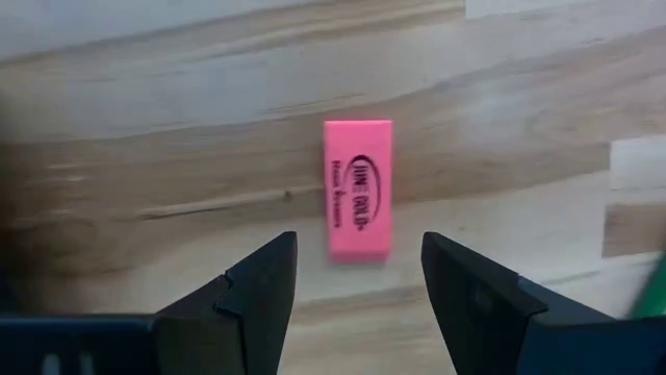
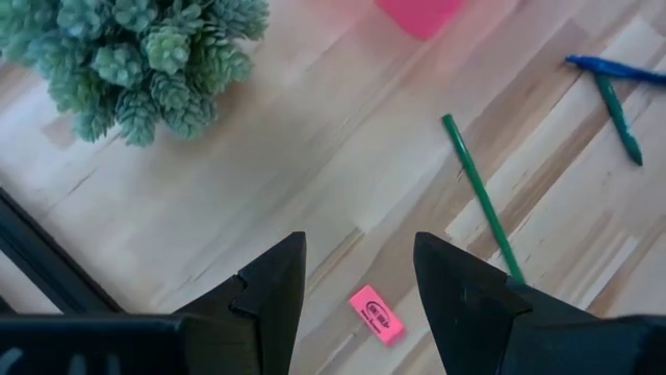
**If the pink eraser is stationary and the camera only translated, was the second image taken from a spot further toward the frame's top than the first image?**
Yes.

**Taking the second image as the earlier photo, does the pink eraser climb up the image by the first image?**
Yes.

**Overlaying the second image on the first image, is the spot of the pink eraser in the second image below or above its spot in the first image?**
Below.

